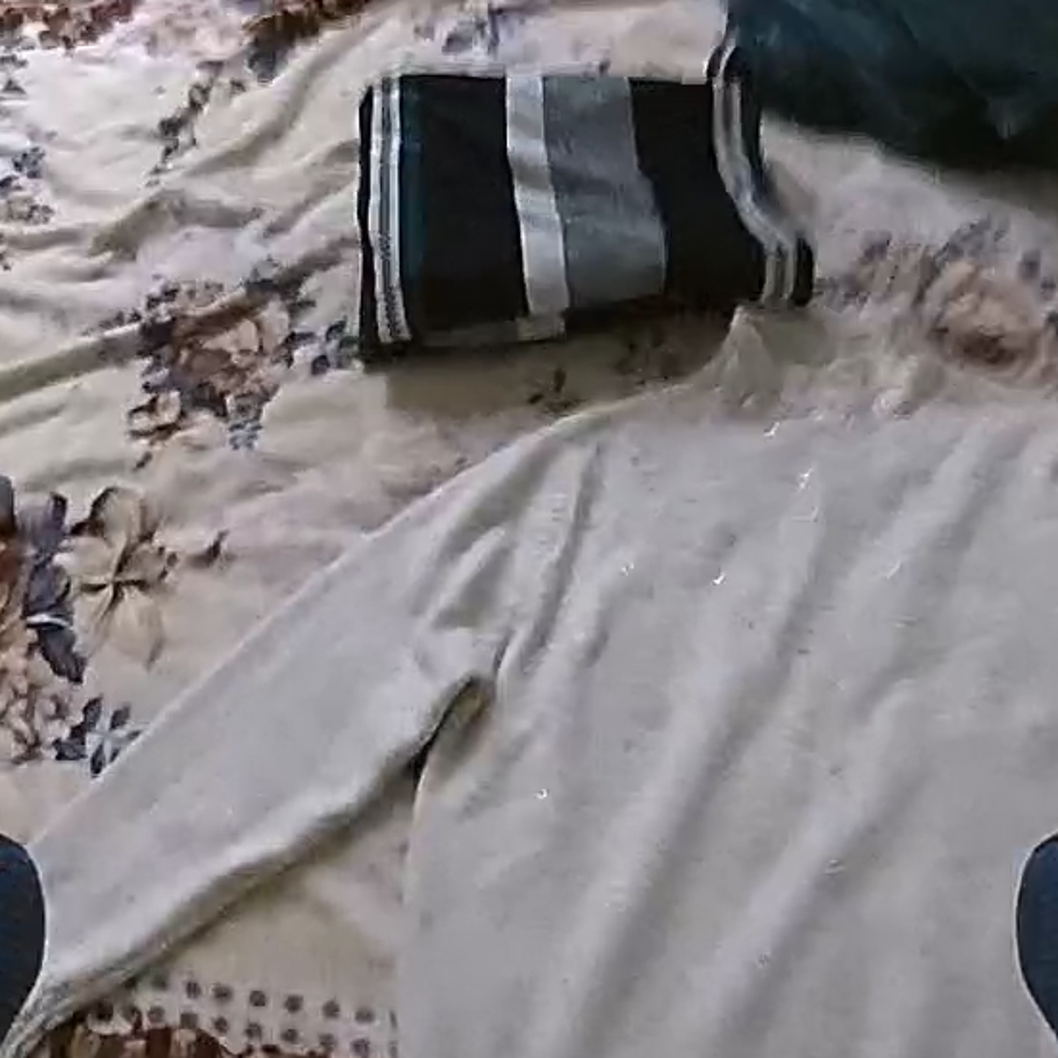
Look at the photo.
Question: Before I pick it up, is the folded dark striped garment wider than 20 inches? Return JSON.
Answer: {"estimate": false}

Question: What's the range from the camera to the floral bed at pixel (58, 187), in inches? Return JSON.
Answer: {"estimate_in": 31.8}

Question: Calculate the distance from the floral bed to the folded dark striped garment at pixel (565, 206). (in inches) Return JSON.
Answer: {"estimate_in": 16.1}

